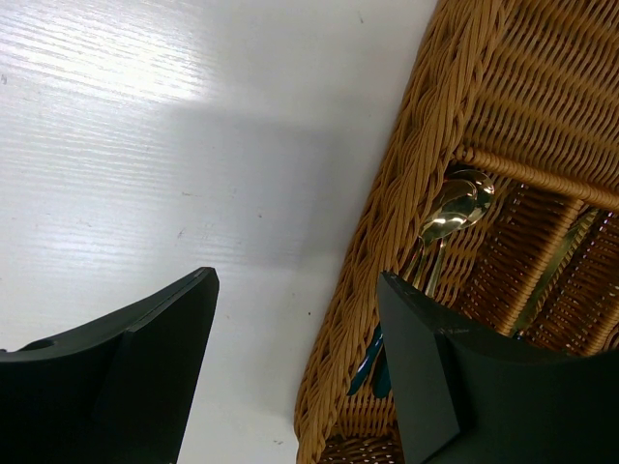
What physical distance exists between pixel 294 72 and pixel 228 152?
0.189 feet

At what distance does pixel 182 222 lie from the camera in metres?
0.231

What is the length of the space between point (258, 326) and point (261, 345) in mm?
18

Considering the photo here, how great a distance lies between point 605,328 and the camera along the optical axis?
26.2 centimetres

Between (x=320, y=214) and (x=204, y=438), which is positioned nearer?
(x=320, y=214)

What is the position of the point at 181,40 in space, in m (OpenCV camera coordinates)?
(-0.066, -0.100, 0.192)

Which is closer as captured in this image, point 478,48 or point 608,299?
point 478,48

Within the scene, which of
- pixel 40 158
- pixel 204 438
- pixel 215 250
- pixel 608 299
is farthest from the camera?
pixel 204 438

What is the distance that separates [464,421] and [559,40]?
24.8 cm

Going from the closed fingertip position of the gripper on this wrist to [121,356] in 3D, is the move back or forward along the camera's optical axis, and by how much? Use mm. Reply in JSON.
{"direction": "back", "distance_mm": 73}

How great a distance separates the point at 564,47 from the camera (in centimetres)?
22.5

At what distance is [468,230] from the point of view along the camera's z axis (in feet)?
0.881

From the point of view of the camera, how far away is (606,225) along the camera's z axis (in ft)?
0.904

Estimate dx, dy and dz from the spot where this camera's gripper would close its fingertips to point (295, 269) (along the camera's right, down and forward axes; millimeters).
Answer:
(-4, 6, 112)

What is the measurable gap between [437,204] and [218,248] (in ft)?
0.453

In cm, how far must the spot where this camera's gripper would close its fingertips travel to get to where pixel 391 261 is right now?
7.0

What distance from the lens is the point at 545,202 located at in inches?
9.16

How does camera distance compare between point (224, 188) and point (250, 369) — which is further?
point (250, 369)

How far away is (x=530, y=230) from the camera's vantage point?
0.239m

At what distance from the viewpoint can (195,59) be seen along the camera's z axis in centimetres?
19.7

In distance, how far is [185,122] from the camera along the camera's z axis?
20.9 cm

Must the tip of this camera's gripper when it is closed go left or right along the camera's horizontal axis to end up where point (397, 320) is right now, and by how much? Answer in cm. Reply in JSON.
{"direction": "right", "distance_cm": 3.3}

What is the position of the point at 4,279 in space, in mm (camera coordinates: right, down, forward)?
(-182, 26, 224)

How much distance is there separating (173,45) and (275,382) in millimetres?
242

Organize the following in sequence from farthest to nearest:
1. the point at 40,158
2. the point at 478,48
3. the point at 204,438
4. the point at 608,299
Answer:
the point at 204,438 → the point at 608,299 → the point at 40,158 → the point at 478,48

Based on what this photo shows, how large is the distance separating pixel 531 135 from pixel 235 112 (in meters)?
0.191

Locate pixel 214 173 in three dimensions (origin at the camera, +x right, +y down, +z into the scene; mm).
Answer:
(-56, -36, 223)
